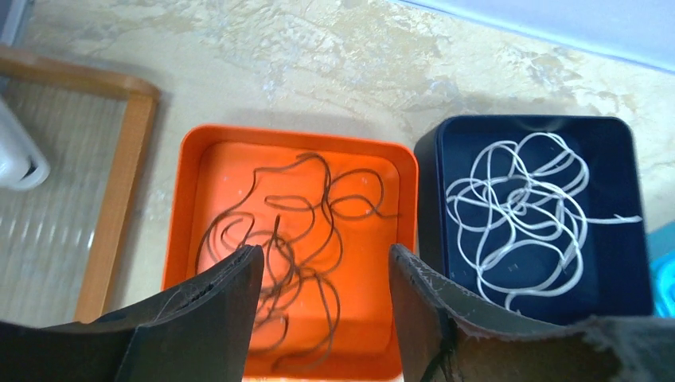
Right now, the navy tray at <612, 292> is 32 centimeters from the gripper tips.
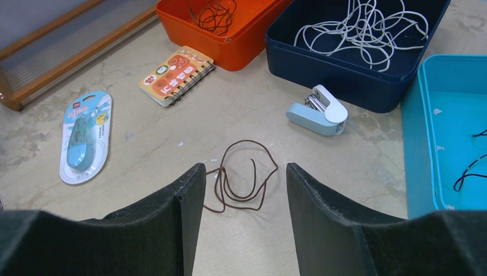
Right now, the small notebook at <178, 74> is 29 centimeters from the gripper tips.
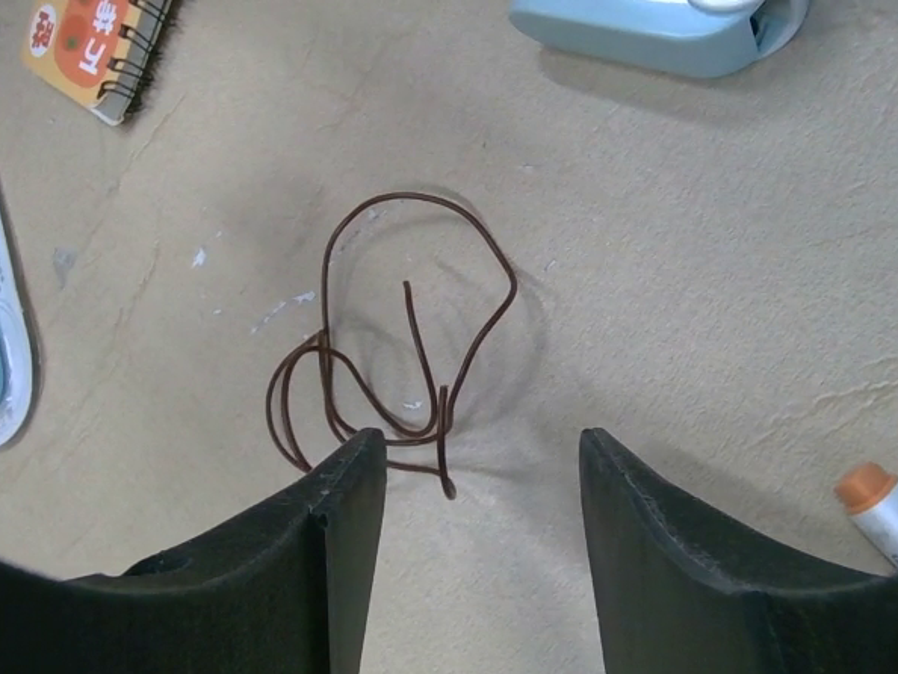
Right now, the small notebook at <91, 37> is 24 centimeters from the gripper tips.
